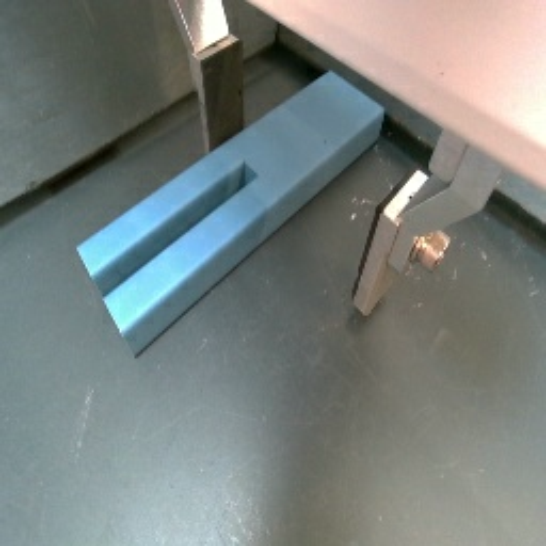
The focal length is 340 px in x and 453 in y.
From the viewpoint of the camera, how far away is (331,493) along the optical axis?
0.106m

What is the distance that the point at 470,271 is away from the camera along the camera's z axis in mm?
145

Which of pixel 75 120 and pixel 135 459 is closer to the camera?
pixel 135 459

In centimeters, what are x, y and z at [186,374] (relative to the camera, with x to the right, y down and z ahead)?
(-3.0, 2.8, 12.5)

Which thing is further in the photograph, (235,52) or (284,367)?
(235,52)

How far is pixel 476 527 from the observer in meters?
0.102

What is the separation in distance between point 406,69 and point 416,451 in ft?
0.299

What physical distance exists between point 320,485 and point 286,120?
0.126m

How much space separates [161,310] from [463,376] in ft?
0.375

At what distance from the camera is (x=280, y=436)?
0.114 m

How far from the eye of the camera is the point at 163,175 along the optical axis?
17.4 cm

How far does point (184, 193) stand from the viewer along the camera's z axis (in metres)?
0.144

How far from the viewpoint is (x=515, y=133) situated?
5.7cm

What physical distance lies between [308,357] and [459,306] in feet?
0.217

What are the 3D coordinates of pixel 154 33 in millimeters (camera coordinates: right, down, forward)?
(-61, -99, 180)

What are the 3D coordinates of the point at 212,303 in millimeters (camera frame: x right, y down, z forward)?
(-22, 9, 138)

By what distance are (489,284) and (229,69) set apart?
0.135m

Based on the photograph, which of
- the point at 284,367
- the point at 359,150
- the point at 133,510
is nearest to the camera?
the point at 133,510

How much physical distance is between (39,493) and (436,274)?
0.527 ft

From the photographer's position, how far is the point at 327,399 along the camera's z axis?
0.394 feet

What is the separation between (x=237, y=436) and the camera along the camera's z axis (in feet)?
0.375

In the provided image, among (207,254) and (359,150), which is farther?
(359,150)

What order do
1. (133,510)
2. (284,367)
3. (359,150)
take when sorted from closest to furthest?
1. (133,510)
2. (284,367)
3. (359,150)
